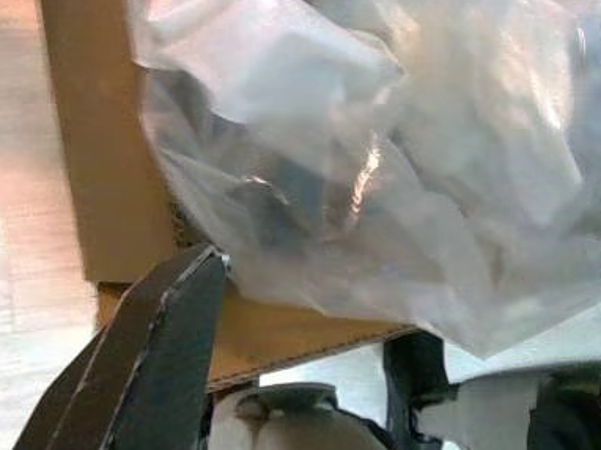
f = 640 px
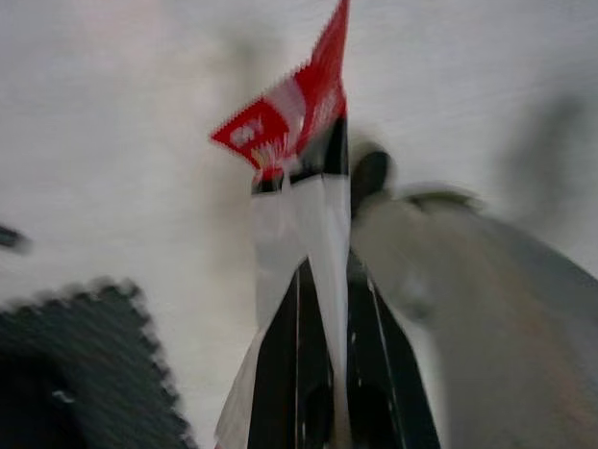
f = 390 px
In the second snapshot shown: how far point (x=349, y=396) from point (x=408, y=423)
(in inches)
0.4

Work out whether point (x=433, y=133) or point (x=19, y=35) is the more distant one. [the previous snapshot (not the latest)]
point (x=19, y=35)

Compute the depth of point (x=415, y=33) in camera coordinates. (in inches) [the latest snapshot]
22.5

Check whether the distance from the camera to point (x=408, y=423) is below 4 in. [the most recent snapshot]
yes

